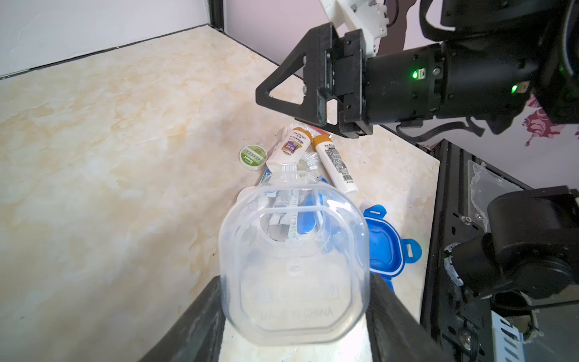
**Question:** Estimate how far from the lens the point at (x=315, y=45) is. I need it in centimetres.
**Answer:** I'd estimate 15.8 centimetres.

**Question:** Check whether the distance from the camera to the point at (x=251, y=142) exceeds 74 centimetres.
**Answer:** nope

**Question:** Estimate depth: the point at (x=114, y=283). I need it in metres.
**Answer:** Maybe 0.210 metres.

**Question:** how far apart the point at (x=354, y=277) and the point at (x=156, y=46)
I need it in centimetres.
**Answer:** Around 59.7 centimetres.

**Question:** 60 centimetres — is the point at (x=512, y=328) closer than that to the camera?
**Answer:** yep

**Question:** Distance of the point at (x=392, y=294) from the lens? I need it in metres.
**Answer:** The depth is 0.080 metres.

